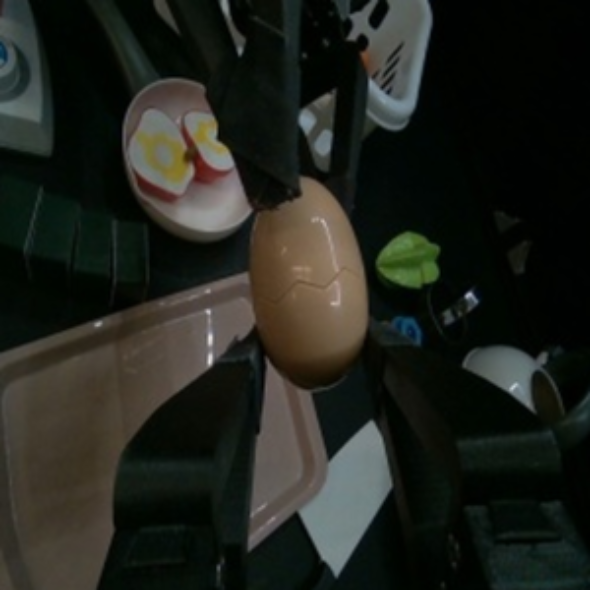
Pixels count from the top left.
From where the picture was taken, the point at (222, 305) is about 29.9 centimetres away.
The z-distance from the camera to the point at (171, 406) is 9.0 centimetres.
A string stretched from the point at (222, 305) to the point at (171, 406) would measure 21.1 centimetres.
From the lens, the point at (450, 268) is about 47.3 centimetres away.
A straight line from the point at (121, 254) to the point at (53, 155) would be 9.3 centimetres long.
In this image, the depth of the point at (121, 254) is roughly 23.6 centimetres.
